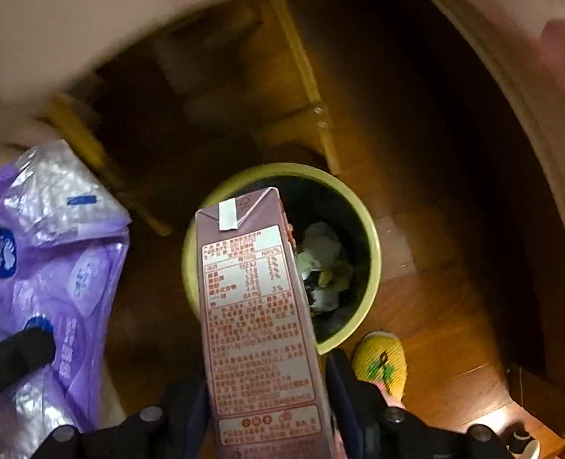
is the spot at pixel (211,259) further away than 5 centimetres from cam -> yep
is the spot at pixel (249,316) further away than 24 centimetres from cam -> nope
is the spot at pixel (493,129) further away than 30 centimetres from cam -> yep
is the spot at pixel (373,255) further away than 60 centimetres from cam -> nope
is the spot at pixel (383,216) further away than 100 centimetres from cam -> nope
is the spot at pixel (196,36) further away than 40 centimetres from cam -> yep
